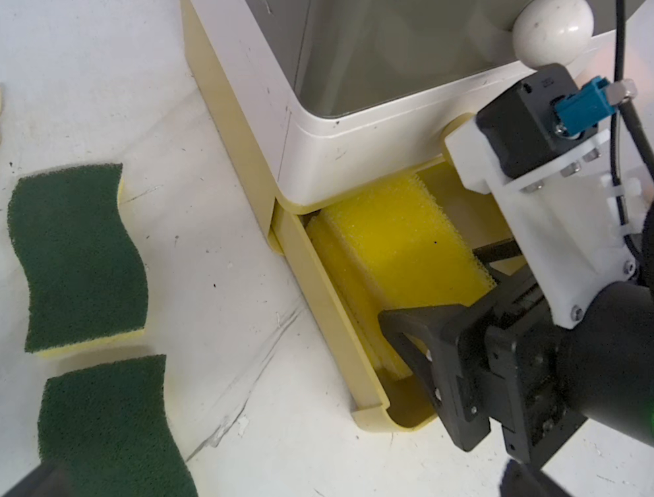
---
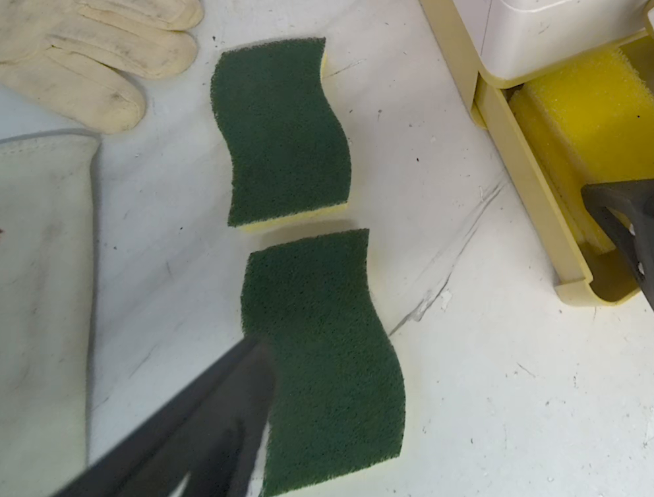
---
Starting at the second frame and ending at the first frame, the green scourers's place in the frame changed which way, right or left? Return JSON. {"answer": "left"}
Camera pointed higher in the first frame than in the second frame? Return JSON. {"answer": "yes"}
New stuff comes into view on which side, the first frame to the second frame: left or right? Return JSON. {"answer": "left"}
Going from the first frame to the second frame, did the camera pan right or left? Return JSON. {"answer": "left"}
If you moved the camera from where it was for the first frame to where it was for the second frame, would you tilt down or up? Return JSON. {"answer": "down"}
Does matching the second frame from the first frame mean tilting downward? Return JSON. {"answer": "yes"}
